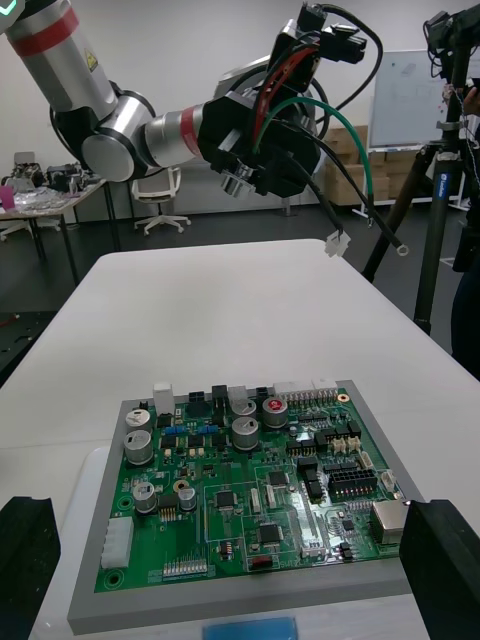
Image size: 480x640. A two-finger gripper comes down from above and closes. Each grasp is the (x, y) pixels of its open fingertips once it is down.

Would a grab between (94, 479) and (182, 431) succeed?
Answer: Yes

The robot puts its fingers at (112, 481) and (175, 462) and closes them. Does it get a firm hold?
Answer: No

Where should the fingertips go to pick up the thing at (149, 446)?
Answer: [[110, 462], [169, 444]]

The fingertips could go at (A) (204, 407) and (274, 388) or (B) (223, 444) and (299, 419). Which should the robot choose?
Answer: B

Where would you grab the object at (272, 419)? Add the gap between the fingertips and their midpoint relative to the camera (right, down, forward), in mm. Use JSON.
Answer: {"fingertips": [[230, 382], [258, 459]], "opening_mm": 86, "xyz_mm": [6, 70, 289]}

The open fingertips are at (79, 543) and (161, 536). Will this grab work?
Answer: Yes

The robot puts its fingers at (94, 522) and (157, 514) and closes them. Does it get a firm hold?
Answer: No

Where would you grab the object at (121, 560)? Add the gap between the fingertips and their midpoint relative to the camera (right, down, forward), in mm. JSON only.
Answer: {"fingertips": [[86, 547], [152, 543]], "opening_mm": 35, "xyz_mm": [-61, 119, 206]}

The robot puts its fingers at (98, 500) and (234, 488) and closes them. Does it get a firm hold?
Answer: Yes

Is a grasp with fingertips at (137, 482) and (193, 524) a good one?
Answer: Yes

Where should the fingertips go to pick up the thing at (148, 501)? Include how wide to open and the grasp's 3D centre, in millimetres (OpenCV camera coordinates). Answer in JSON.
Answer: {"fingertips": [[109, 497], [224, 504]], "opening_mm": 68, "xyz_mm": [-40, 105, 228]}

